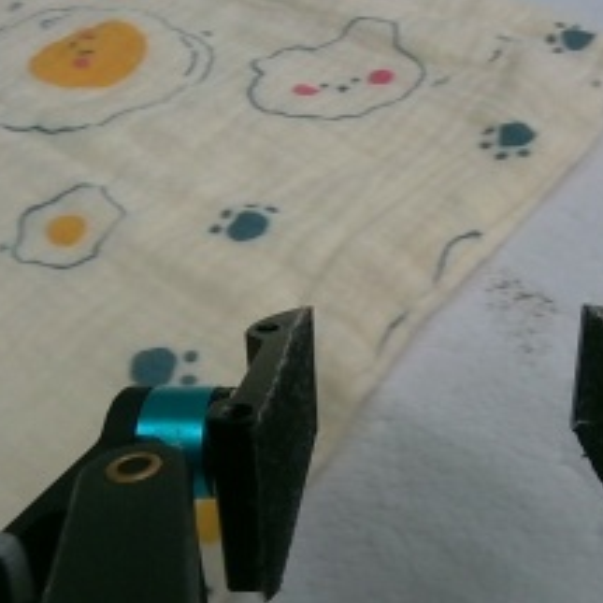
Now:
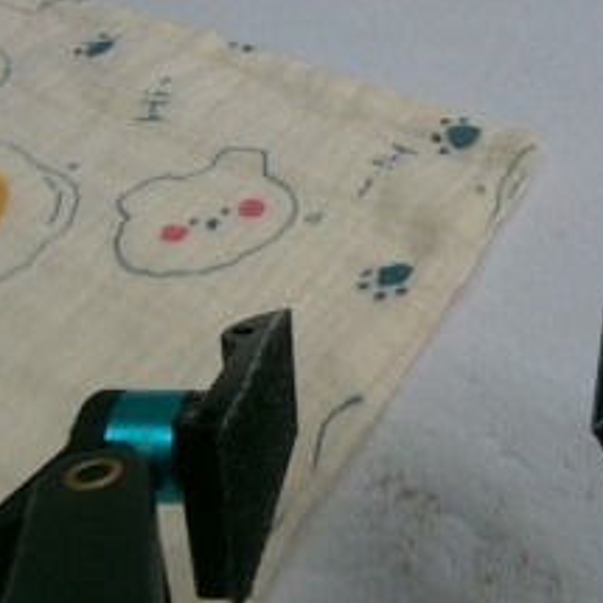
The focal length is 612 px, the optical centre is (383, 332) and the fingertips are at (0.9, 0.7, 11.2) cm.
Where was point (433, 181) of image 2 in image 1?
[551, 70]
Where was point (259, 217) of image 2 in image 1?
[388, 83]
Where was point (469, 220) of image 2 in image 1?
[587, 104]
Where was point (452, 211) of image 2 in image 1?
[572, 94]
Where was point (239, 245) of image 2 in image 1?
[369, 102]
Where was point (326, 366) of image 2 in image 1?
[452, 203]
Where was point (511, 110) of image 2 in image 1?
out of view
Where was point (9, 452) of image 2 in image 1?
[157, 241]
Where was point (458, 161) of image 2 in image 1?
[572, 60]
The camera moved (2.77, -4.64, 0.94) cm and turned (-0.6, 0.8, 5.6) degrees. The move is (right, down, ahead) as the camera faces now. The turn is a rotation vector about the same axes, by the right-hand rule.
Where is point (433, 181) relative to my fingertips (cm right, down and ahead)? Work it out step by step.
Match in image 1: (551, 70)
Lens distortion: small
Without the rotation = (551, 70) rotated by (0.6, -0.8, -5.6) degrees = (516, 49)
Shift in y = 49 - 181 = -132 px
Pixels from centre = 49 - 332 = -283 px
Depth = (focal length × move down - pixels from centre × move ahead) / shift = (612 × (-4.64) - (-283) × 0.94) / (-132) = (-2839.68 - (-266.02)) / (-132) = -2573.66 / (-132) = 19.5 cm
Right of the camera = (x - centre x) × depth / focal length = (433 - 383) × 19.5 / 612 = 1.6 cm
Down from the camera = (y - centre y) × depth / focal length = (181 - 332) × 19.5 / 612 = -4.8 cm
Offset = (right, down, depth) - fingertips = (1.6, -4.8, 19.5) - (0.9, 0.7, 11.2) = (0.7, -5.5, 8.3) cm
Between the fingers? no
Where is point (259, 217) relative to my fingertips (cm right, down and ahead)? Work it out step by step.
Match in image 1: (388, 83)
Lens distortion: small
Without the rotation = (388, 83) rotated by (0.6, -0.8, -5.6) degrees = (355, 77)
Shift in y = 77 - 217 = -140 px
Pixels from centre = 77 - 332 = -255 px
Depth = (focal length × move down - pixels from centre × move ahead) / shift = (612 × (-4.64) - (-255) × 0.94) / (-140) = (-2839.68 - (-239.7)) / (-140) = -2599.98 / (-140) = 18.6 cm
Right of the camera = (x - centre x) × depth / focal length = (259 - 383) × 18.6 / 612 = -3.8 cm
Down from the camera = (y - centre y) × depth / focal length = (217 - 332) × 18.6 / 612 = -3.5 cm
Offset = (right, down, depth) - fingertips = (-3.8, -3.5, 18.6) - (0.9, 0.7, 11.2) = (-4.7, -4.2, 7.4) cm
Between the fingers? no
